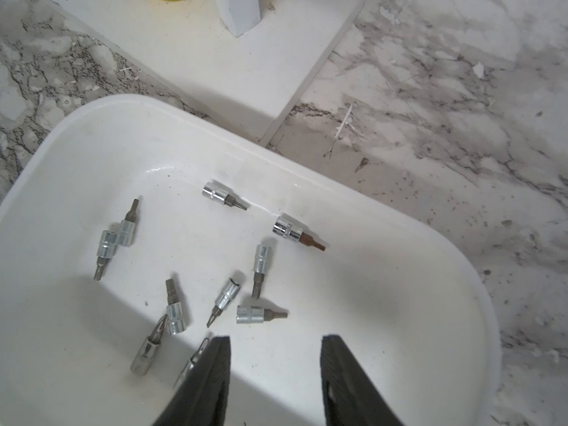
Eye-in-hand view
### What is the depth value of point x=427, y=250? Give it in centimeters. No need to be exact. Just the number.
12

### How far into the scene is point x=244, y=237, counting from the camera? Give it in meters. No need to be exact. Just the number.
0.18

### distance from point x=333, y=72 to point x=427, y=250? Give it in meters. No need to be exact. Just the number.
0.15

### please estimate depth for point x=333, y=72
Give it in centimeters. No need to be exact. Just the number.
21

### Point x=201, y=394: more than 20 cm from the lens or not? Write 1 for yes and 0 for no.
0

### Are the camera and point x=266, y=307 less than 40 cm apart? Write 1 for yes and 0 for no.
1

